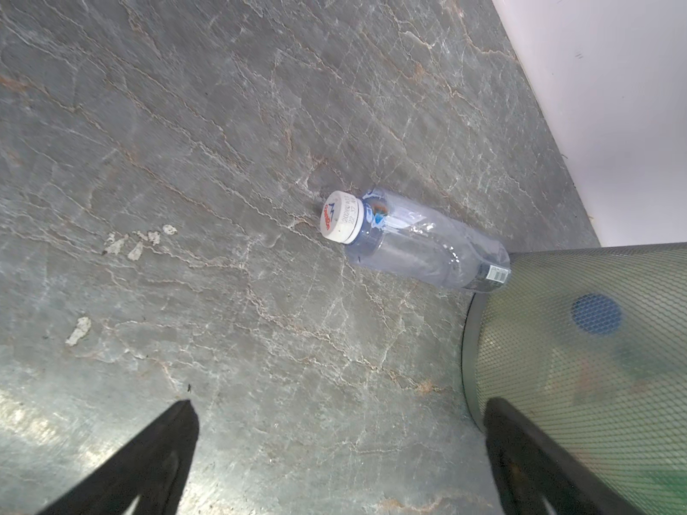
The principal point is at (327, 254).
<question>Measured from the gripper fingertips, where does the bottle sit? Use inches and the camera axes x right, y down, z forward, and give x, y, z.</question>
<answer>(1.7, -2.5, 4.1)</answer>
